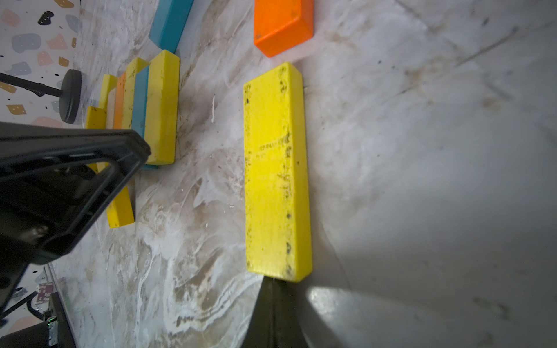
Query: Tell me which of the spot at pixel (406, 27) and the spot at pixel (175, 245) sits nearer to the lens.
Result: The spot at pixel (406, 27) is closest.
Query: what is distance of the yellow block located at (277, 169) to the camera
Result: I'd estimate 8.6 cm.
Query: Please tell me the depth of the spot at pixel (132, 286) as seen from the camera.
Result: Close to 19.8 cm.
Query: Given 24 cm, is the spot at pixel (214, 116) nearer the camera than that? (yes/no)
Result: yes
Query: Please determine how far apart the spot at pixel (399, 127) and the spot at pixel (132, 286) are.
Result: Approximately 25.9 cm.
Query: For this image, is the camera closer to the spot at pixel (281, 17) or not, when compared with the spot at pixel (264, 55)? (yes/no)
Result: yes
